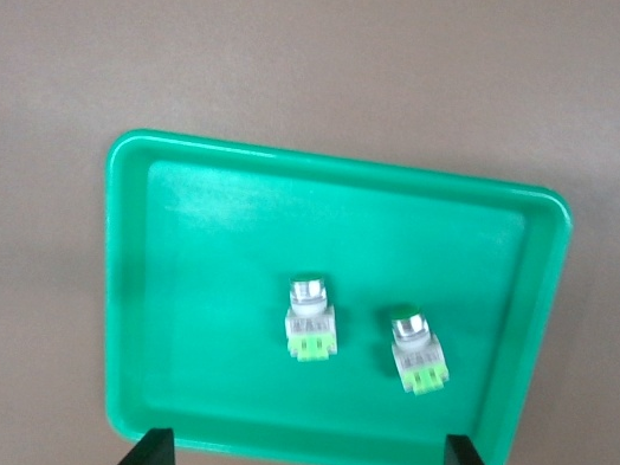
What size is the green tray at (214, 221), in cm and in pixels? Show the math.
Real size ≈ 33.8 cm
Edge pixels: (107, 280), (540, 343)
Size in pixels = √((540 − 107)² + (343 − 280)²) = 438 px
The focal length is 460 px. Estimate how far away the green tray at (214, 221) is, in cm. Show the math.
Distance from the camera = focal length × real size ÷ size in pixels = 460 × 33.8 ÷ 438 = 35.5 cm
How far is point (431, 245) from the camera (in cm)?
36.0
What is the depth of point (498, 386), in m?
0.39
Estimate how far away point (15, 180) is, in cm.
34.5
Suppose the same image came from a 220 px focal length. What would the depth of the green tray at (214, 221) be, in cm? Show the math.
Distance from the camera = focal length × real size ÷ size in pixels = 220 × 33.8 ÷ 438 = 17.0 cm
